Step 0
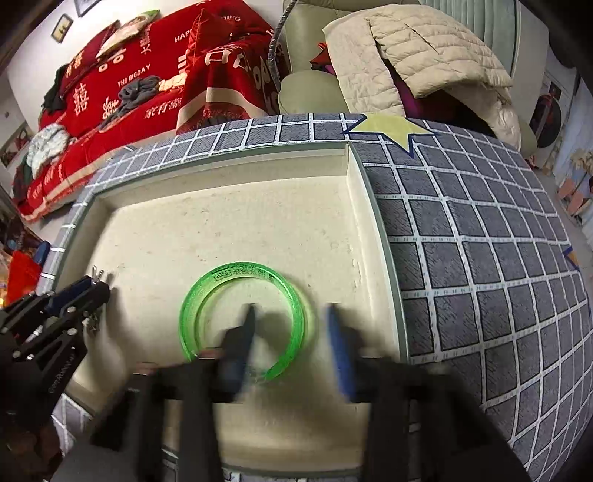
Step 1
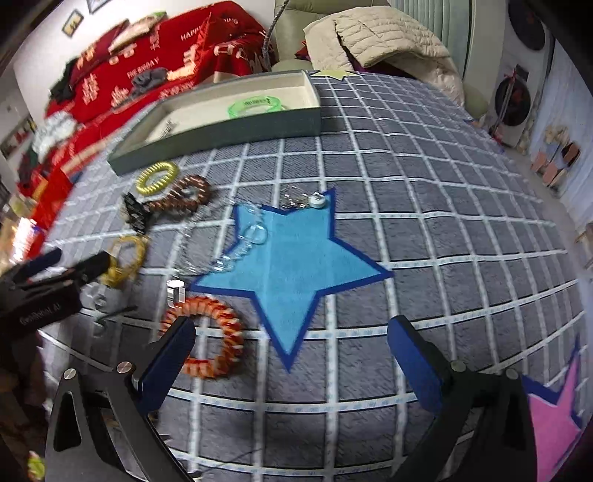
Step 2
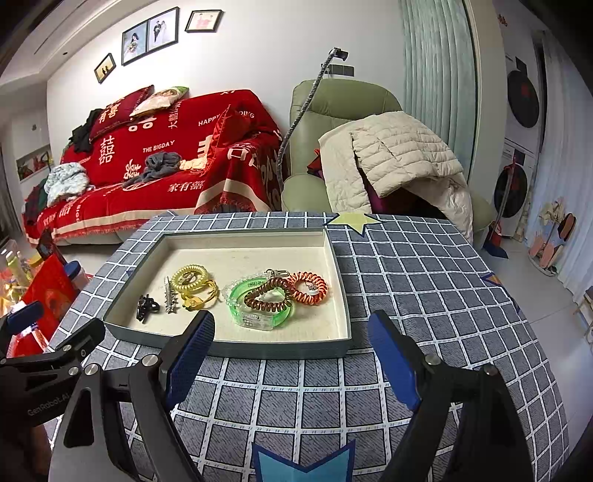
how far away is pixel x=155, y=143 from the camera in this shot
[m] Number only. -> 1.373
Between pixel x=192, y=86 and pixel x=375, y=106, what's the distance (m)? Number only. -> 1.433
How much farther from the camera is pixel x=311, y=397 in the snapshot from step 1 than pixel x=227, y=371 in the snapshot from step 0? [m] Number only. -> 0.033
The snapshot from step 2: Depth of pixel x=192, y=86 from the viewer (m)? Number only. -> 1.385
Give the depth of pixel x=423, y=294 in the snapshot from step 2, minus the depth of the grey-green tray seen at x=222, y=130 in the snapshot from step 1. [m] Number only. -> 0.061
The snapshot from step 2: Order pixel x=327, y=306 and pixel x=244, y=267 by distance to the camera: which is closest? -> pixel x=327, y=306
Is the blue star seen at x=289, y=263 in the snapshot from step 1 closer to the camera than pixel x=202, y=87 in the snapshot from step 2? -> Yes
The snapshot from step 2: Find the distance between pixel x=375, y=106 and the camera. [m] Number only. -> 1.089
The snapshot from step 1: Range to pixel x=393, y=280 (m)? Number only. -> 0.137
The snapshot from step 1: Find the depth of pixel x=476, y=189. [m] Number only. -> 0.174
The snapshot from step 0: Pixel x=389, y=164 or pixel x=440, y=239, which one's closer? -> pixel x=440, y=239
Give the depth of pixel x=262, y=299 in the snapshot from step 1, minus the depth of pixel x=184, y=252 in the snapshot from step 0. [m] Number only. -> -0.027
